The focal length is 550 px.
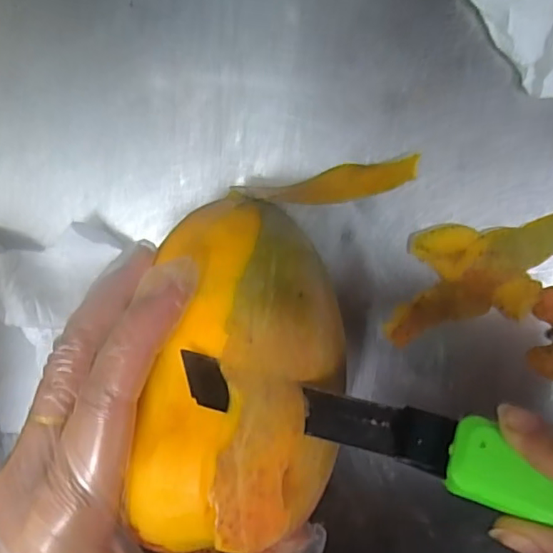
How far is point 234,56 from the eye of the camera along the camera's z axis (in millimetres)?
279

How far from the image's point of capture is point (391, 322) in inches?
11.31

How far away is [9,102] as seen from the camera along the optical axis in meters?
0.293

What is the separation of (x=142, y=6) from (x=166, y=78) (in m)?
0.038

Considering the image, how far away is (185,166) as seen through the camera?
289 millimetres

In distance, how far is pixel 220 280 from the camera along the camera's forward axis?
20.6 centimetres

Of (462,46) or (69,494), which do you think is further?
(462,46)

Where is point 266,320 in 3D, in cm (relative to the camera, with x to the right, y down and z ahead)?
(-0.4, 1.6, 20.0)

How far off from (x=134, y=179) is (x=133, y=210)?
1.6cm

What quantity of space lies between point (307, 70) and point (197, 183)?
81mm

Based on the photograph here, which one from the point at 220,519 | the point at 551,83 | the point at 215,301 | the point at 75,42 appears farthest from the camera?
the point at 75,42

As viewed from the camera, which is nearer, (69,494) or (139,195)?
(69,494)

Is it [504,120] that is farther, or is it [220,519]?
[504,120]

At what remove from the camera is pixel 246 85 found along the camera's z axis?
0.919ft

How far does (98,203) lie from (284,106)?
112mm

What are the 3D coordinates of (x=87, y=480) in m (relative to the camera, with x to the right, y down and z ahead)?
(-0.065, 0.070, 0.187)

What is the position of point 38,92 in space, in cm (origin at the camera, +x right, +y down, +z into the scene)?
(-12.7, -9.8, 29.1)

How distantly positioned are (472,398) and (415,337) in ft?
0.150

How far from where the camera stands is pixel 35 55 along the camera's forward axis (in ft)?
0.946

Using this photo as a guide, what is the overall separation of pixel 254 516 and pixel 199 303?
0.250ft

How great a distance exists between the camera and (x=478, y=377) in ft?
0.950

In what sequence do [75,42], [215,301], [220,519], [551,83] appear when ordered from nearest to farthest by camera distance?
[220,519] < [215,301] < [551,83] < [75,42]

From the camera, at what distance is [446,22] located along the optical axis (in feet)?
0.881
